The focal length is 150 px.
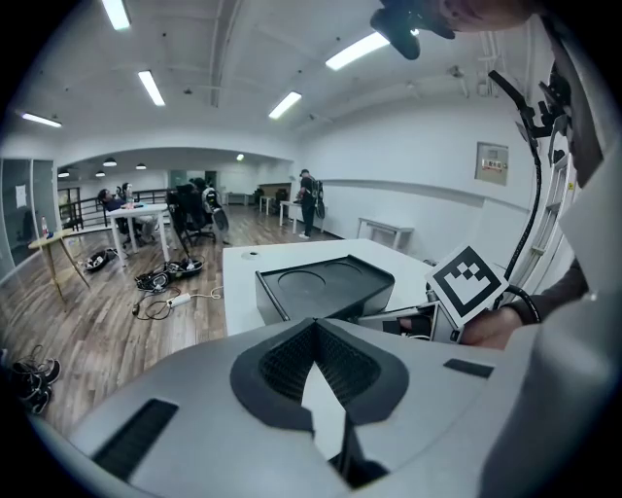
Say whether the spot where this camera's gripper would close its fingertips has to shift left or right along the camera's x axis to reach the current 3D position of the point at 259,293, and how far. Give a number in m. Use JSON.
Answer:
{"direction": "left", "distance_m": 0.100}

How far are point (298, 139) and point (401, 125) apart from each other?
3195mm

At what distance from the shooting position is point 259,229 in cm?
351.6

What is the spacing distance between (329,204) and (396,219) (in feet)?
5.68

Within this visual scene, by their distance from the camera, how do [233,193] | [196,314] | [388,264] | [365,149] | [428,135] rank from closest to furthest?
[388,264] → [196,314] → [428,135] → [365,149] → [233,193]

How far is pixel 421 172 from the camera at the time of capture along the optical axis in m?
1.85

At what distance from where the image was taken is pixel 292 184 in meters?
4.64

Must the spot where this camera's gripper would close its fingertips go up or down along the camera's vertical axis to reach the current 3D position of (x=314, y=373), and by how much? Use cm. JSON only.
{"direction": "down", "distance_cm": 11.8}

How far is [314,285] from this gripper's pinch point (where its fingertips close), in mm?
133

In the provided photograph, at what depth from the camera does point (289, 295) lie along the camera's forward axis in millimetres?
209

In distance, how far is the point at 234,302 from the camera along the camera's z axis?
0.27 meters

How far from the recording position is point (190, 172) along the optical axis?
148.75 inches

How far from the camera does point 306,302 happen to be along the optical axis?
19.8 centimetres

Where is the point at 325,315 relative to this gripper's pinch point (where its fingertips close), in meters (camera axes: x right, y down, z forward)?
(0.008, 0.035, 0.067)

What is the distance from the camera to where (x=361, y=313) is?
225mm

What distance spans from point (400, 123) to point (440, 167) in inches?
42.07

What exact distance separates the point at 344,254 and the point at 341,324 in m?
0.52

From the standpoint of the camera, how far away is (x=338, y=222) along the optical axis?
11.421 feet

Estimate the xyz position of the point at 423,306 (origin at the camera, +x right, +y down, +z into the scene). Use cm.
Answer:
(12.6, 6.9, 13.8)

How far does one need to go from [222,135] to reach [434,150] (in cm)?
456.1

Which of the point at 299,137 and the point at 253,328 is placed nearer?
the point at 253,328

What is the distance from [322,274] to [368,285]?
91 millimetres

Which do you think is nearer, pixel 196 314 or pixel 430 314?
pixel 430 314

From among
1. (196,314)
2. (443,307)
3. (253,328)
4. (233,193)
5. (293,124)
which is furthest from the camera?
(233,193)

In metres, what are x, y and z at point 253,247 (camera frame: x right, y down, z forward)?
(-0.228, 0.004, 0.541)

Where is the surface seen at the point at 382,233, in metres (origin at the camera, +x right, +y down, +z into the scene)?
(1.289, -0.234, 2.565)

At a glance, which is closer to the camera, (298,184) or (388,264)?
(388,264)
